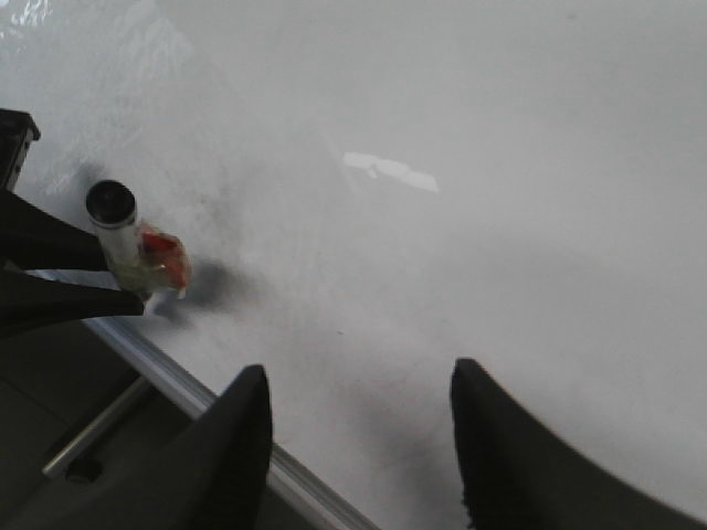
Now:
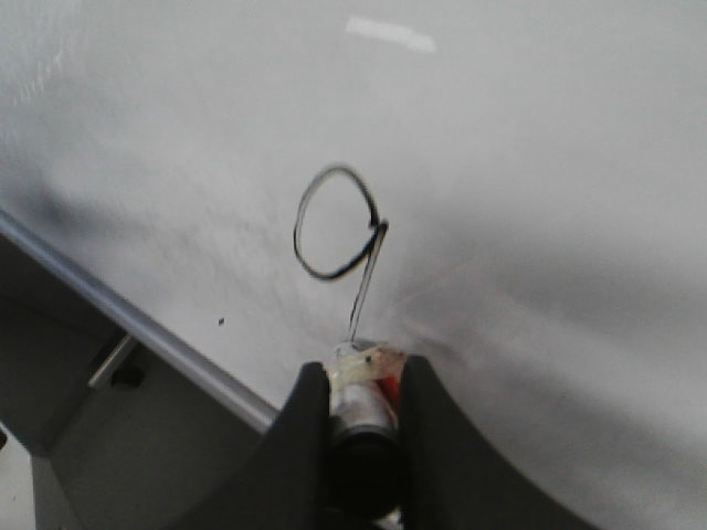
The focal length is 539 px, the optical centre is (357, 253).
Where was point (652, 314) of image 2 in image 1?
[503, 234]
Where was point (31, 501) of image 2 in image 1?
out of view
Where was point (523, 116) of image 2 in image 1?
[410, 83]
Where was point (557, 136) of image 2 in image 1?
[432, 95]
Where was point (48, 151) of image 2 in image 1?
[53, 162]
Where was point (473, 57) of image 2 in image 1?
[377, 43]
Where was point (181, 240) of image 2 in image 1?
hidden
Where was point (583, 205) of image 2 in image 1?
[452, 148]
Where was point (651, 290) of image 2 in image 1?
[501, 213]
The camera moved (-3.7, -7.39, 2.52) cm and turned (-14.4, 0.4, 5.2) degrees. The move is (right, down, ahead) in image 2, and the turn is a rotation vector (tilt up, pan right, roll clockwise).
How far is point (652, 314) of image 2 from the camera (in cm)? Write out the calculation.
Same point in image 1: (503, 234)
Lens distortion: small
Without the rotation = (503, 234) rotated by (14.4, -0.4, -5.2) degrees = (497, 81)
Disparity in y = 81 − 314 = -233 px
Pixels from centre = 81 − 253 = -172 px
Depth = (focal length × move down − pixels from centre × move ahead) ÷ disparity = (539 × (-7.39) − (-172) × 2.52) ÷ (-233) = (-3983.21 − (-433.44)) ÷ (-233) = -3549.77 ÷ (-233) = 15.2 cm
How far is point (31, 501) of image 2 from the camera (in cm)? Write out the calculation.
Same point in image 1: out of view, so can't triangulate
Estimated depth ≈ 40.2 cm
